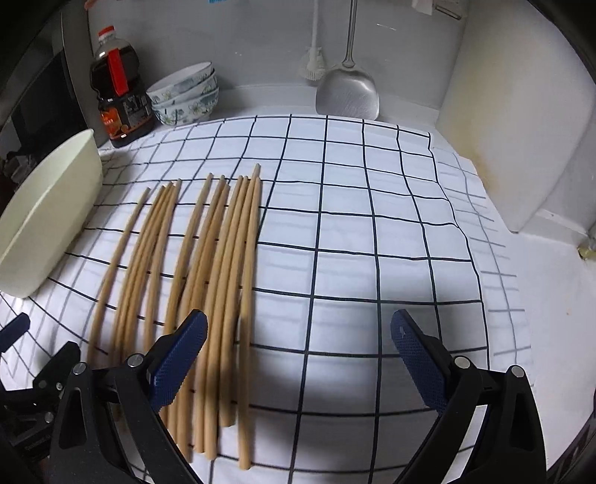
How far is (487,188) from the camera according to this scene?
0.737ft

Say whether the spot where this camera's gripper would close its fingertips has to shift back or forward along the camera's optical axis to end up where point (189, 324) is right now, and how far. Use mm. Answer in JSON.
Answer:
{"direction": "back", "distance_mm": 38}

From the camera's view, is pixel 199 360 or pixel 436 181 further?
pixel 436 181

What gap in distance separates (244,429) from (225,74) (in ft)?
1.58

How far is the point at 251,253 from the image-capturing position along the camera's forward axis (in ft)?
0.55

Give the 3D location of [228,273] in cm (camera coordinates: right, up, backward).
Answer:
(-5.1, -1.4, -15.9)

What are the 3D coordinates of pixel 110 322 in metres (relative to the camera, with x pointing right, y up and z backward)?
(-0.154, -0.055, -0.133)

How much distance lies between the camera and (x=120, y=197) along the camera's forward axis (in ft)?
0.70

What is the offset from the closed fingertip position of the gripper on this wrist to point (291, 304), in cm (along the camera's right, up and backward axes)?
(-0.6, 0.3, -2.1)

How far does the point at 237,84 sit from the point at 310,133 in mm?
215

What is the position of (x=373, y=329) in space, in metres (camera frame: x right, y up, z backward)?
(0.049, -0.049, -0.140)

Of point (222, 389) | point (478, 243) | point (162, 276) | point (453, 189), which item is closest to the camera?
point (222, 389)

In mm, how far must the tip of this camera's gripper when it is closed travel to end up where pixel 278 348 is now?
26

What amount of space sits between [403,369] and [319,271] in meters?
0.09

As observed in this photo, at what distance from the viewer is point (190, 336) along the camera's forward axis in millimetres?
89

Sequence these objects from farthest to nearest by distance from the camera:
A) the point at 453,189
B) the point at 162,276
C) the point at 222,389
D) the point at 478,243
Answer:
the point at 453,189, the point at 478,243, the point at 162,276, the point at 222,389

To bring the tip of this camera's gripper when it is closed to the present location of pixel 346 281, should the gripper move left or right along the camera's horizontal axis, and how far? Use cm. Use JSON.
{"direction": "right", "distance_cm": 3.3}

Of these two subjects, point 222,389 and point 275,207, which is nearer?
point 222,389

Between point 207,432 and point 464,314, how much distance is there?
194 millimetres

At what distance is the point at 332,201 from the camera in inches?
7.98

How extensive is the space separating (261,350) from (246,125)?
10.42 inches

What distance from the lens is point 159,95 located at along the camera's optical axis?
22.3cm

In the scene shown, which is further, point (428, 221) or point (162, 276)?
point (428, 221)

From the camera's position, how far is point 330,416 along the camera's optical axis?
10.9cm

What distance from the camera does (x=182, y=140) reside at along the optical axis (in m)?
0.26

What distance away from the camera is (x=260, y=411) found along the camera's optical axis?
0.11 meters

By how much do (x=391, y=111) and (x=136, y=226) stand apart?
1.432 feet
